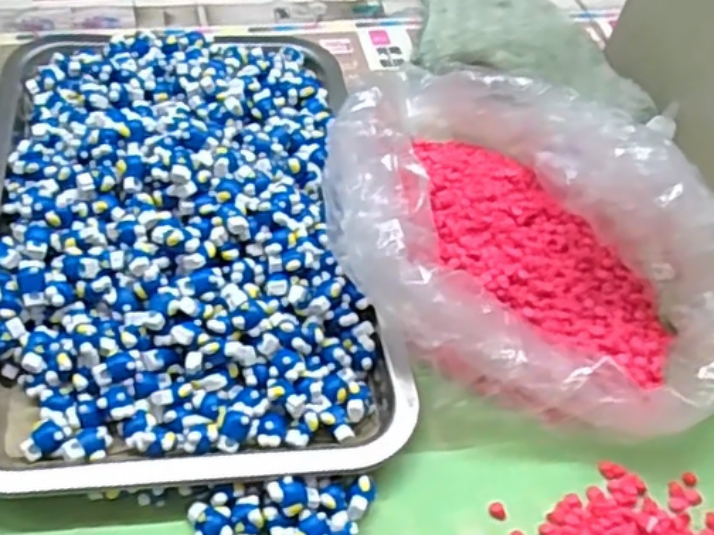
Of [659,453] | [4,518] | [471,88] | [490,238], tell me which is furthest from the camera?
[471,88]

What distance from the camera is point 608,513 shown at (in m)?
0.364

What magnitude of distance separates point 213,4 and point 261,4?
3.7 cm

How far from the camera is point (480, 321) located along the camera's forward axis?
360 millimetres

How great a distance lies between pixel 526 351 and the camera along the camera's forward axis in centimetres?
37.9

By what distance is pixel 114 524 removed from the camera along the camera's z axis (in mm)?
328

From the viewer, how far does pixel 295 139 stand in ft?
1.500

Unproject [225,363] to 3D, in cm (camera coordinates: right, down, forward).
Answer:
(-6.1, 4.4, 36.5)

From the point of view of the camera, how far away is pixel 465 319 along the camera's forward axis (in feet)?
1.179

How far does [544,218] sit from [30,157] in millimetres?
283

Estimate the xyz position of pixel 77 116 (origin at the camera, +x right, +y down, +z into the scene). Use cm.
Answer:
(-15.5, -8.3, 42.5)

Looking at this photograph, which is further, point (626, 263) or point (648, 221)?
point (626, 263)

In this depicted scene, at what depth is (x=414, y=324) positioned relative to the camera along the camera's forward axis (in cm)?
36.4

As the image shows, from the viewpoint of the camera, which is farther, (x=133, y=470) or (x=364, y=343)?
(x=364, y=343)

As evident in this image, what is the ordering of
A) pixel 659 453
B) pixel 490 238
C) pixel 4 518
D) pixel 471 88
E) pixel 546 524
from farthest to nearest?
pixel 471 88 > pixel 490 238 > pixel 659 453 > pixel 546 524 > pixel 4 518

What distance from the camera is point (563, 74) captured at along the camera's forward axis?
53.8cm

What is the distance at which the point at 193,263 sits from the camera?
14.95 inches

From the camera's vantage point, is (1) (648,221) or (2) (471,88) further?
(2) (471,88)

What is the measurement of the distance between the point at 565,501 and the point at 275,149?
0.770ft

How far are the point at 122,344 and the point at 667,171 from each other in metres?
0.270

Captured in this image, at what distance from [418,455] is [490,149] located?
0.712ft

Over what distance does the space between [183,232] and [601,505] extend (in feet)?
0.753

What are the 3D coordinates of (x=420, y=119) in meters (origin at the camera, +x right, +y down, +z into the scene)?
(0.039, -0.091, 0.493)
